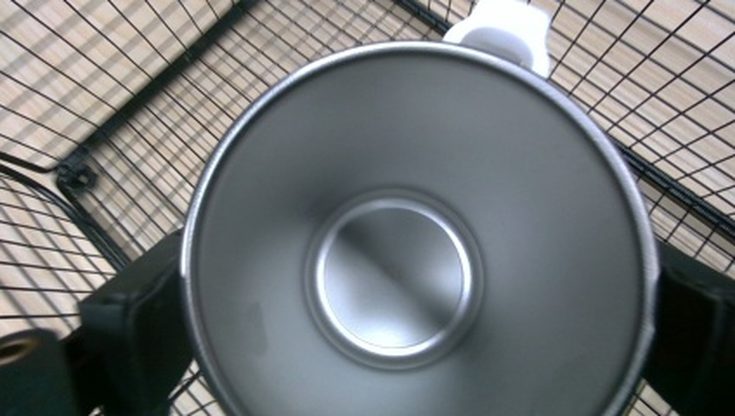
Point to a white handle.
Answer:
[507, 30]

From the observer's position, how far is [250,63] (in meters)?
0.211

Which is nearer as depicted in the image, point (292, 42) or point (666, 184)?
point (666, 184)

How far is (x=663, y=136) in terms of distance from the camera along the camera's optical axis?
0.185m

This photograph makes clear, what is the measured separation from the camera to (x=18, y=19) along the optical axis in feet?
0.739

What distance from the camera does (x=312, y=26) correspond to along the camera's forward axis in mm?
216

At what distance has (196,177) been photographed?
0.195 m

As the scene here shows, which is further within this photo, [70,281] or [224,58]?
[224,58]

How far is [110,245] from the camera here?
18.6 centimetres

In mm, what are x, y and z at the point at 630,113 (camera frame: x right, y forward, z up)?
(133, 189, 48)

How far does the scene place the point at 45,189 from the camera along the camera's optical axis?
19.0 centimetres

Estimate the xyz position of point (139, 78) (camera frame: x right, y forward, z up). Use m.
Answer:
(-0.128, 0.210, 0.072)

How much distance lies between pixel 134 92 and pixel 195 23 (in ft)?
0.173

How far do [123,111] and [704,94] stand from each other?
303 mm

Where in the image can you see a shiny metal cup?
[408,252]

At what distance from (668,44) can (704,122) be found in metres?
0.046

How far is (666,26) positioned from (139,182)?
0.954ft

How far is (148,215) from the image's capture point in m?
0.190
